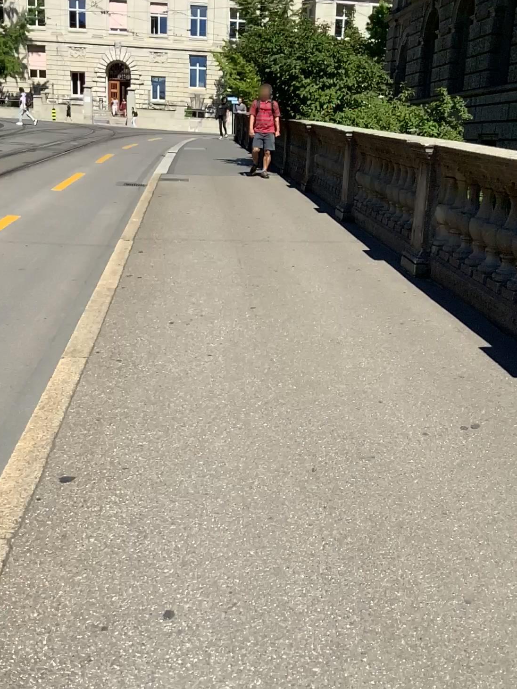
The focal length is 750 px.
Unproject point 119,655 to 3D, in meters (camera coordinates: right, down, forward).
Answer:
(-0.36, 0.81, 1.93)

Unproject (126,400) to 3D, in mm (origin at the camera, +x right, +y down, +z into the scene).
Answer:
(-625, 268, 3581)

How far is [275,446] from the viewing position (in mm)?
3158

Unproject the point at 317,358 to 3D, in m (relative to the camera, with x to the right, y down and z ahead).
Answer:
(0.33, 0.08, 4.20)

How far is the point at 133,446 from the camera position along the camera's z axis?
312cm

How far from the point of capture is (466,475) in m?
2.92

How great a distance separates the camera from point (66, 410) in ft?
11.3

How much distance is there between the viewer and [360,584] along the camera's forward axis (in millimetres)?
2251

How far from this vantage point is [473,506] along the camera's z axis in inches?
106

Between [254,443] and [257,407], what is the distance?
0.38 m

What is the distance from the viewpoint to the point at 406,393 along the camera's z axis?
3760 millimetres

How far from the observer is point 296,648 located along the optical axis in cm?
198

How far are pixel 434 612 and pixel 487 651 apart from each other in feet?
0.64

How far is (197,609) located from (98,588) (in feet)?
1.02

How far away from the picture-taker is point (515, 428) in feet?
10.9
